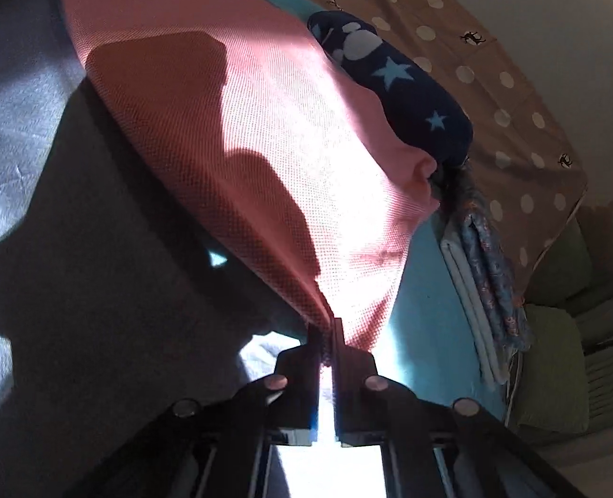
I want to know how far the spot at (246,206) is from the camera. Measure in millimetres. No need to be exact. Digits only. 117
Distance of the spot at (267,316) relative to the spot at (246,206), in millimetres? No need to be exact. Digits only. 47
depth from camera for the spot at (185,92)
Measure in millimetres. No need to be exact. Digits only. 122
How far is the spot at (101,314) from me, looking through this camera, in millimetres? No need to be exact. Digits only. 79
quick check: the spot at (482,174) or the spot at (185,40) closer to cam? spot at (185,40)
